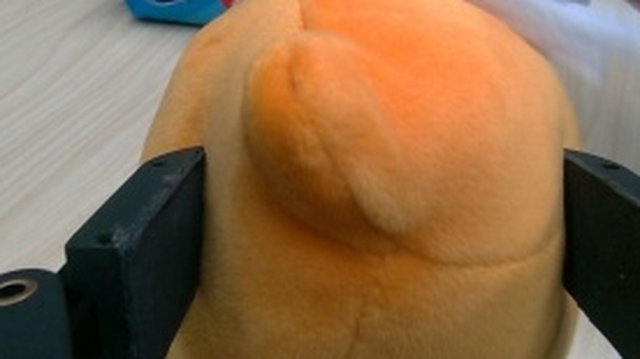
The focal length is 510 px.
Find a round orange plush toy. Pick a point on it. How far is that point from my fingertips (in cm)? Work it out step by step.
Where the fingertips would meet: pixel (374, 179), depth ≈ 11.4 cm
Round orange plush toy: pixel (369, 105), depth ≈ 7.3 cm
Forward = object depth − fingertip depth = 7.3 − 11.4 = -4.1 cm
Right of the fingertips ≈ -0.4 cm
Down from the fingertips ≈ -1.3 cm
Straight-line distance = √(forward² + right² + down²) = √((-4.1)² + (-0.4)² + (-1.3)²) = 4.3 cm
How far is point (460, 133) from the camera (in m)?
0.089
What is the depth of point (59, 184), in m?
0.224
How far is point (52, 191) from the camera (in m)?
0.221
